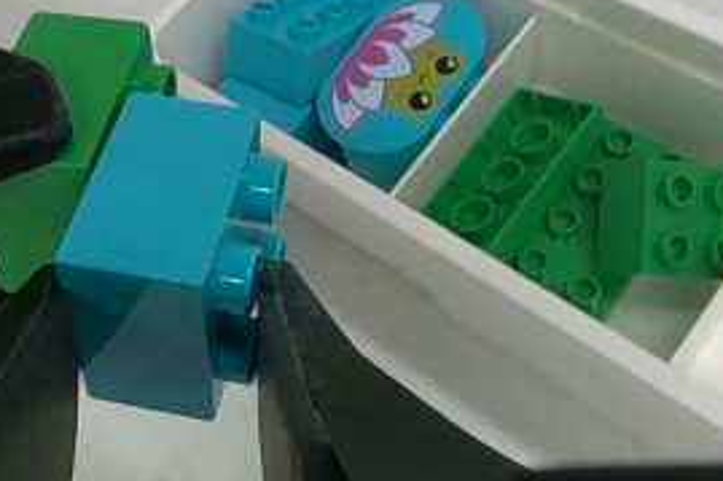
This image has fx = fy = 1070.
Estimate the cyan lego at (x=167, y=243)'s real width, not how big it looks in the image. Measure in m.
0.024 meters

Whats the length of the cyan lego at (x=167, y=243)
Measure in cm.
4.3 centimeters

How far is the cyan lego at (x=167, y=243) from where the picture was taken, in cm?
13.1 centimeters

